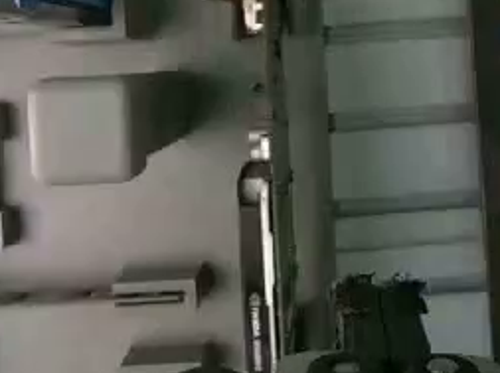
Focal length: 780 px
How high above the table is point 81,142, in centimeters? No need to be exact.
Around 14 cm
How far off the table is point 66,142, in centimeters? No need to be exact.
Around 14 cm
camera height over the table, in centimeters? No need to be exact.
Around 35 cm
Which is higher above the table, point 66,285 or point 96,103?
Point 96,103
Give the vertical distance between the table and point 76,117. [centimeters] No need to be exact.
Around 14 cm
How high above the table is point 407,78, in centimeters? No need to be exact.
Around 0 cm
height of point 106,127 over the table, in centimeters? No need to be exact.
Around 14 cm
